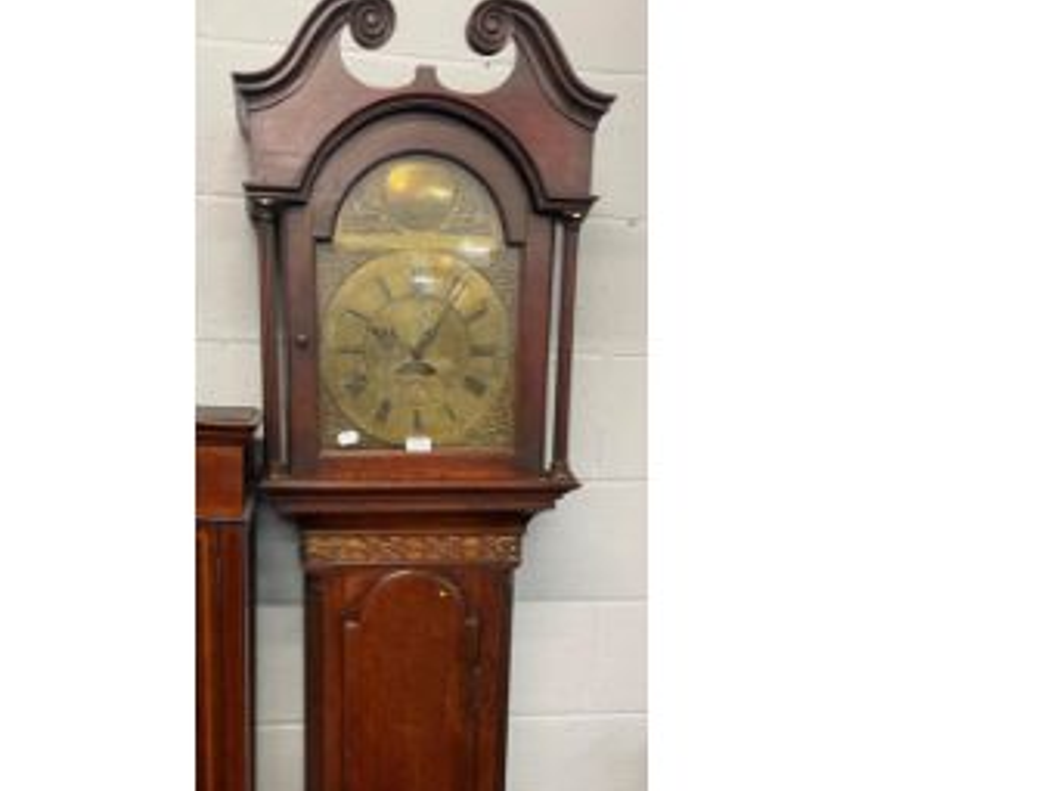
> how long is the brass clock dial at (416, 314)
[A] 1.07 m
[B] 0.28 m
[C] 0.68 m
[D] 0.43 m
[D] 0.43 m
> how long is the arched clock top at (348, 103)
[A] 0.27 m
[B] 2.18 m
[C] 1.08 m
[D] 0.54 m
[D] 0.54 m
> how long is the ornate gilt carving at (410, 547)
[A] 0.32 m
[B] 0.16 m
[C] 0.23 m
[A] 0.32 m
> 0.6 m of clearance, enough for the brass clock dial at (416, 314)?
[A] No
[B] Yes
[B] Yes
